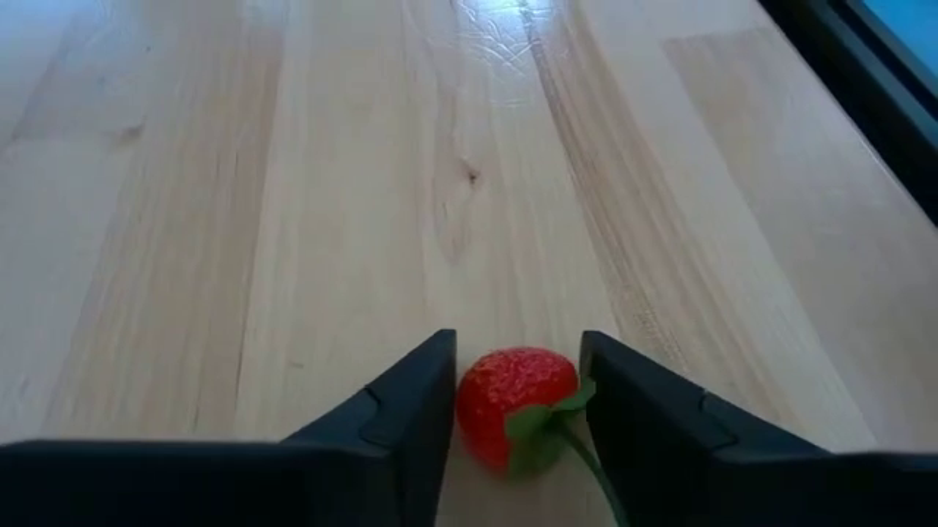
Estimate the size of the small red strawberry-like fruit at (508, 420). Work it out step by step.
Physical size ≈ 2.6 cm
Endpoints: (486, 464), (546, 350)
Size in the image = √((546 − 486)² + (464 − 350)²) = 129 px
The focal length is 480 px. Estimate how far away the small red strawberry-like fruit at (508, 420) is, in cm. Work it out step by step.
Depth = focal length × physical size ÷ size in the image = 480 × 2.6 ÷ 129 = 9.7 cm
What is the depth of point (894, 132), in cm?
14.4
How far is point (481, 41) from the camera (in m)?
0.182
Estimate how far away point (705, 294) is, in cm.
12.1
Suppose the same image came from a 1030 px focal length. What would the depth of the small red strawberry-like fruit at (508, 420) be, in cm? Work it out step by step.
Depth = focal length × physical size ÷ size in the image = 1030 × 2.6 ÷ 129 = 20.8 cm
